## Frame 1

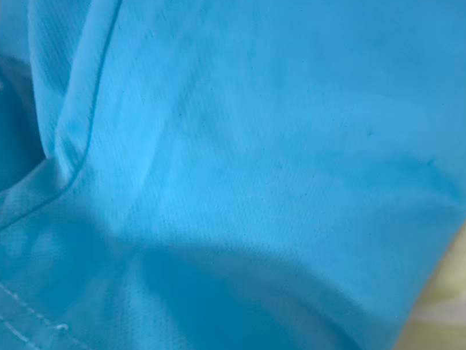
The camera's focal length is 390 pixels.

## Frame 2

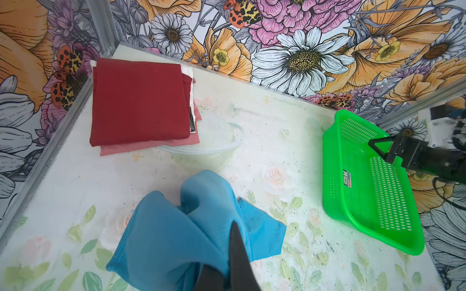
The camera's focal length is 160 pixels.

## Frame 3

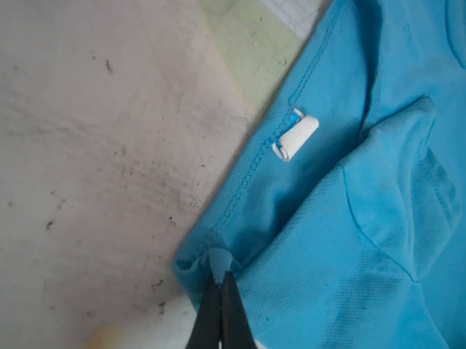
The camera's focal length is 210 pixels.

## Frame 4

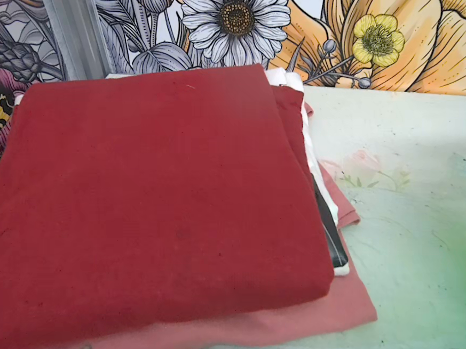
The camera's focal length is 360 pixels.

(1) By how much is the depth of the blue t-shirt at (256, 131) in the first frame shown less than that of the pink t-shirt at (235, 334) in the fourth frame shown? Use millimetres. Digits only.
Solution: 79
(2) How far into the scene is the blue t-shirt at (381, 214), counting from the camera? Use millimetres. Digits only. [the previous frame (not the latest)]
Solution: 135
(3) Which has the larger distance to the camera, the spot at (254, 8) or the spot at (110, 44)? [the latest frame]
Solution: spot at (110, 44)
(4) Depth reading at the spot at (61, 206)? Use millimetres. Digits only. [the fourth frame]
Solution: 220
